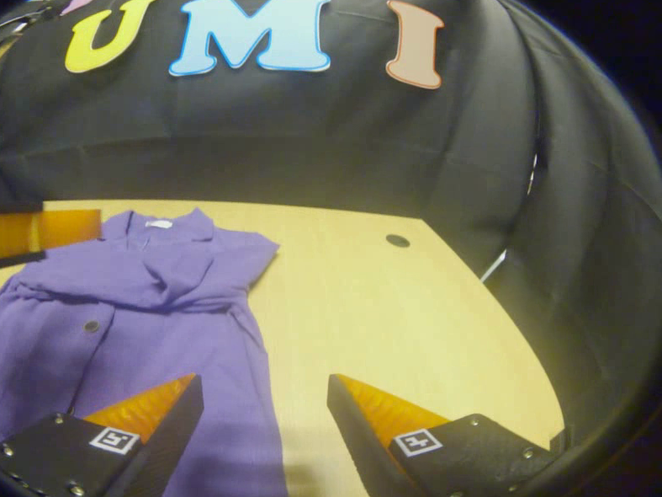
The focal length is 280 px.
| camera range to the garment at (153,344) (cm) | 21.3 |
| the spot at pixel (51,194) depth (cm) | 46.8 |
| the spot at pixel (367,69) depth estimate (cm) | 47.2 |
| the spot at pixel (375,360) range from camera (cm) | 26.8 |
| camera depth of the spot at pixel (357,175) (cm) | 61.0 |
| est. distance the spot at pixel (375,360) to the garment at (153,344) (cm) | 23.7 |
| the spot at pixel (410,155) observed depth (cm) | 60.3 |
